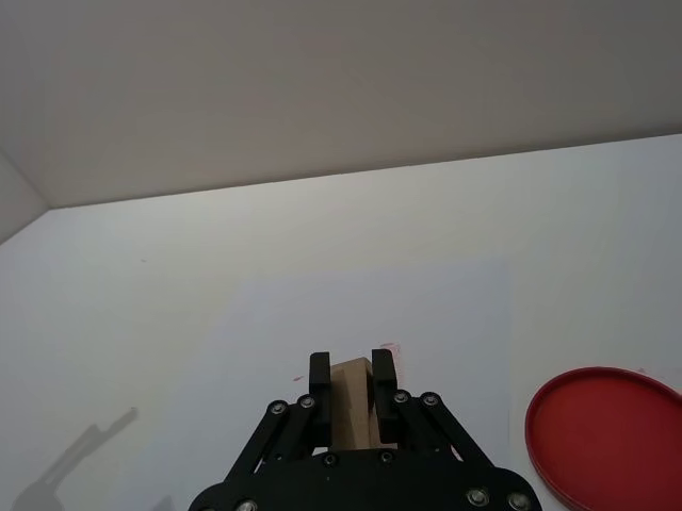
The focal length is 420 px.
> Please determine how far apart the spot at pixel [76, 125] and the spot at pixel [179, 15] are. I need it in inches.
10.1 inches
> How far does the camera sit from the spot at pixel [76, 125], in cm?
58.6 centimeters
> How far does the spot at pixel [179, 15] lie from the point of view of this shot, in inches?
17.5 inches
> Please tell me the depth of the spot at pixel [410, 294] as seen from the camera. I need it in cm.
32.7 centimeters
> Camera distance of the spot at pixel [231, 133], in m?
0.515 meters
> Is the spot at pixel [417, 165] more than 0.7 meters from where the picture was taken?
no
